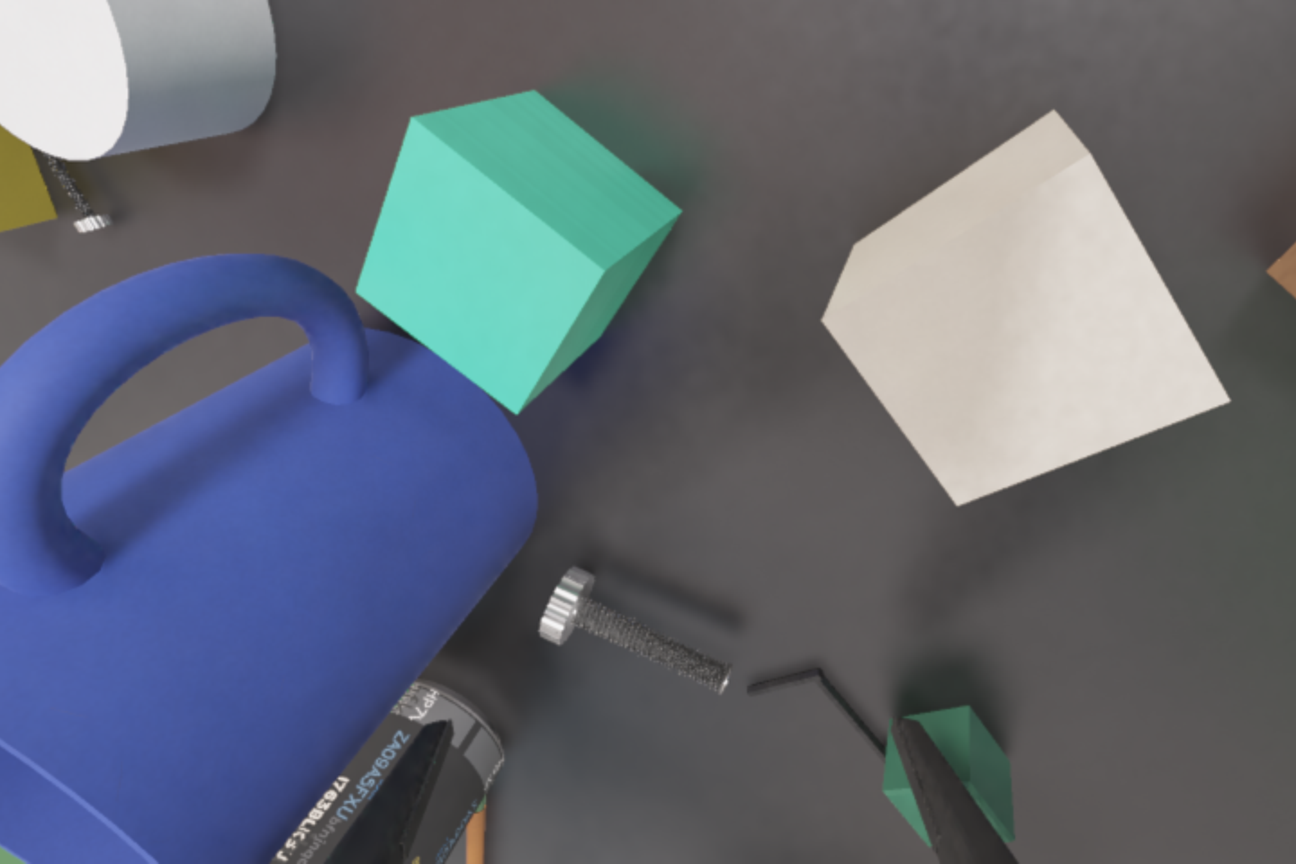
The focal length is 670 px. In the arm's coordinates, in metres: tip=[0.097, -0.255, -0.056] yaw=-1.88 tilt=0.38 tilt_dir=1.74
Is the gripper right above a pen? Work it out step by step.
Pen: pixel (476, 836)
Where the gripper would land: (717, 617)
Error right in the picture ≈ -0.097 m
Error up in the picture ≈ -0.163 m
Picture right, in the arm's axes = (cos(yaw), sin(yaw)) = (cos(-1.88), sin(-1.88)) = (-0.304, -0.953)
Picture up, in the arm's axes = (-sin(yaw), cos(yaw)) = (0.953, -0.304)
Move = error right · picture right + error up · picture up = -0.097 · (-0.304, -0.953) + (-0.163) · (0.953, -0.304) = (-0.126, 0.142) m
New position = tip + move = (0.097, -0.255) + (-0.126, 0.142) = (-0.029, -0.113) m
Distance to move = √((-0.126)² + 0.142²) = 0.190 m
Lined up (within 0.02 m)? 0.190 ≥ 0.02, so no
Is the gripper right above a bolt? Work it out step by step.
Bolt: pixel (621, 630)
Where the gripper would land: (717, 617)
Error right in the picture ≈ -0.021 m
Error up in the picture ≈ 0.000 m
Picture right, in the arm's axes = (cos(yaw), sin(yaw)) = (cos(-1.88), sin(-1.88)) = (-0.304, -0.953)
Picture up, in the arm's axes = (-sin(yaw), cos(yaw)) = (0.953, -0.304)
Move = error right · picture right + error up · picture up = -0.021 · (-0.304, -0.953) + 0.000 · (0.953, -0.304) = (0.006, 0.020) m
New position = tip + move = (0.097, -0.255) + (0.006, 0.020) = (0.103, -0.235) m
Distance to move = √(0.006² + 0.020²) = 0.021 m
Lined up (within 0.02 m)? 0.021 ≥ 0.02, so no
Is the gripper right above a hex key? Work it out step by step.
Hex key: pixel (830, 693)
Where the gripper would land: (717, 617)
Error right in the picture ≈ 0.032 m
Error up in the picture ≈ -0.014 m
Picture right, in the arm's axes = (cos(yaw), sin(yaw)) = (cos(-1.88), sin(-1.88)) = (-0.304, -0.953)
Picture up, in the arm's axes = (-sin(yaw), cos(yaw)) = (0.953, -0.304)
Move = error right · picture right + error up · picture up = 0.032 · (-0.304, -0.953) + (-0.014) · (0.953, -0.304) = (-0.023, -0.026) m
New position = tip + move = (0.097, -0.255) + (-0.023, -0.026) = (0.074, -0.281) m
Distance to move = √((-0.023)² + (-0.026)²) = 0.035 m
Lined up (within 0.02 m)? 0.035 ≥ 0.02, so no
